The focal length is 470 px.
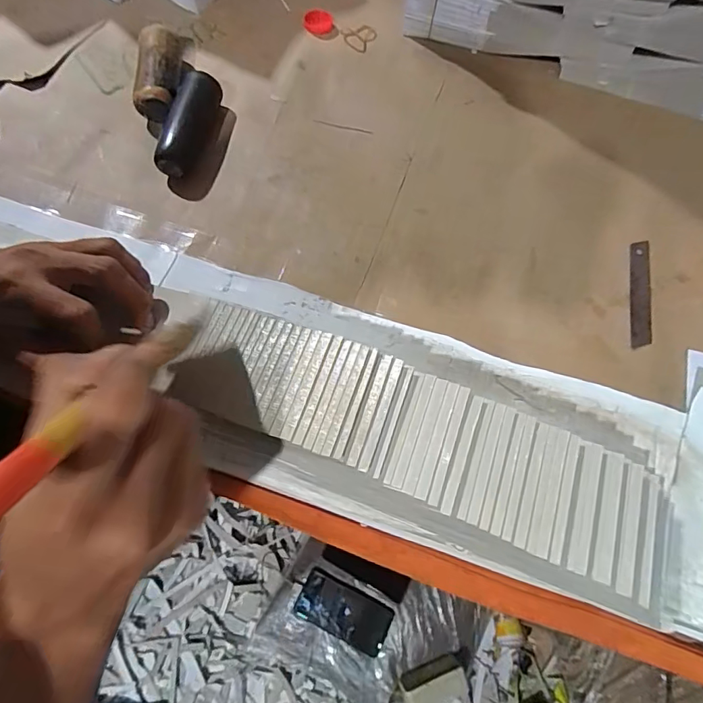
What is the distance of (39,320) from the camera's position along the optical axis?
0.311 meters

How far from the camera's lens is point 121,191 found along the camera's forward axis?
0.420 metres

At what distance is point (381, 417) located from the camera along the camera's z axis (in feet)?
0.992

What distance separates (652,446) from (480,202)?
0.796 feet

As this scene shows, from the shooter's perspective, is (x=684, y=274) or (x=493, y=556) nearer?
(x=493, y=556)

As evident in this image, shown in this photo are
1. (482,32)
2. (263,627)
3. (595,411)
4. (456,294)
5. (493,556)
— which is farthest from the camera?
(263,627)

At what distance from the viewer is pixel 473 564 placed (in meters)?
0.329

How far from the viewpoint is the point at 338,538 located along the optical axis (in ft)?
1.098

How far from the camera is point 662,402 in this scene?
1.131 feet

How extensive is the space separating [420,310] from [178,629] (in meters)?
0.872

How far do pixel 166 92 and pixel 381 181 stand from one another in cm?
21.4

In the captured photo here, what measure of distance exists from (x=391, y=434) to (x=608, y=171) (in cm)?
32.5

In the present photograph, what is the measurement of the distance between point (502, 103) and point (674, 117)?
18.1 centimetres

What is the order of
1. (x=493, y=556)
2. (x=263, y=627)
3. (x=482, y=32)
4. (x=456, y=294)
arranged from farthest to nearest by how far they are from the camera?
(x=263, y=627), (x=482, y=32), (x=456, y=294), (x=493, y=556)

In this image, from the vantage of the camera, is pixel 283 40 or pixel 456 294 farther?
pixel 283 40

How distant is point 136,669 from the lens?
0.908 m

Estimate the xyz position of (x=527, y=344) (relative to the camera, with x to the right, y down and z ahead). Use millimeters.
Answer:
(137, -7, 364)

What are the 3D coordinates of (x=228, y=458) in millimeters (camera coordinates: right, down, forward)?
(-84, 72, 332)

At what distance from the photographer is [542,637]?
36.65 inches

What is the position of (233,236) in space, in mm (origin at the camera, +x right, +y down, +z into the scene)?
(-100, -100, 403)

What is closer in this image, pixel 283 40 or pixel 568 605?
pixel 568 605

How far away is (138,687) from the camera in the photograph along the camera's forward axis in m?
0.900

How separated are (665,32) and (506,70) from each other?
14.9cm
